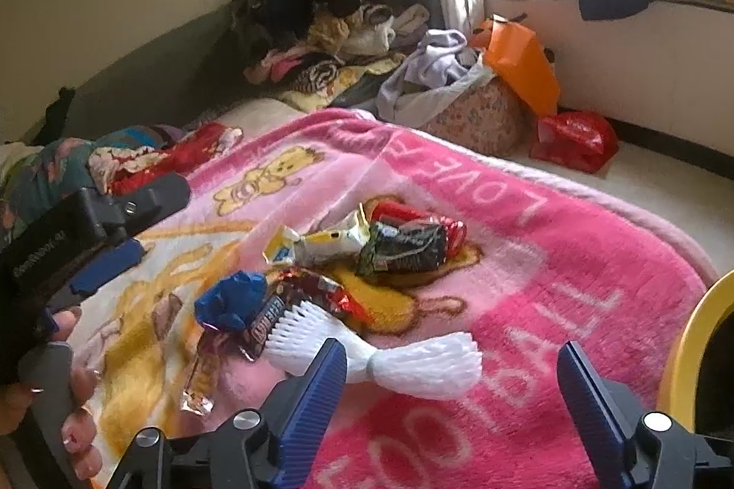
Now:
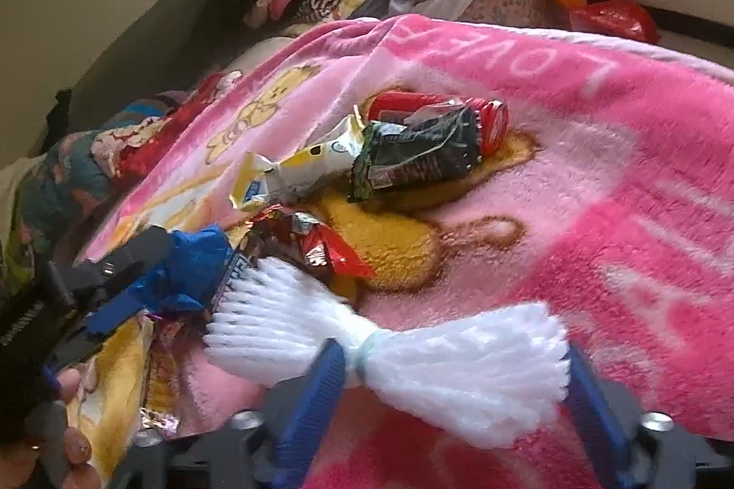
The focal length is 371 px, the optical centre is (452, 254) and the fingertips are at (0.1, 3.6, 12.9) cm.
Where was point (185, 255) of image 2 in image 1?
[245, 288]
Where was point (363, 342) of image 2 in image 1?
[372, 354]
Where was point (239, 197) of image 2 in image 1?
[270, 256]
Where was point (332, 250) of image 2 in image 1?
[350, 303]
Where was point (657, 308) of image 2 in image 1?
[537, 351]
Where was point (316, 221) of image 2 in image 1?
[338, 285]
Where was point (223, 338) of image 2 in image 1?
[278, 344]
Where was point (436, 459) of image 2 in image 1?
[408, 422]
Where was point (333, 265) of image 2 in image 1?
[349, 312]
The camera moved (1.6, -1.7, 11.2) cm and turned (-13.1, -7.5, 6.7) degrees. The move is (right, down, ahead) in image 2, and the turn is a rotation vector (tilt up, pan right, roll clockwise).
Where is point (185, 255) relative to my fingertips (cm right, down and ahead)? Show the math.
Match in image 1: (245, 288)
Lens distortion: too large to triangulate
Estimated depth: about 16.0 cm
Right of the camera: about -14.3 cm
Down from the camera: about 0.1 cm
From the fingertips = (right, down, depth) - fingertips = (-14.3, 0.1, 16.0) - (0.1, 3.6, 12.9) = (-14.4, -3.5, 3.1) cm
Between the fingers? no
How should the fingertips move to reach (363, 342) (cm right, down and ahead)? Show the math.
Match in image 1: (372, 354)
Lens distortion: small
Corrected for the turn = (372, 354) rotated by (13.1, 7.5, -6.7) degrees = (430, 271)
Disparity in y = 271 - 342 = -71 px
Pixels from centre = 271 - 254 = 17 px
Depth = (focal length * move down - pixels from centre * move ahead) / disparity = (371 * (-1.7) - 17 * 11.2) / (-71) = (-630.7 - 190.4) / (-71) = -821.1 / (-71) = 11.6 cm
Right of the camera: about -2.9 cm
Down from the camera: about 2.9 cm
From the fingertips = (right, down, depth) - fingertips = (-2.9, 2.9, 11.6) - (0.1, 3.6, 12.9) = (-3.0, -0.7, -1.3) cm
Between the fingers? maybe
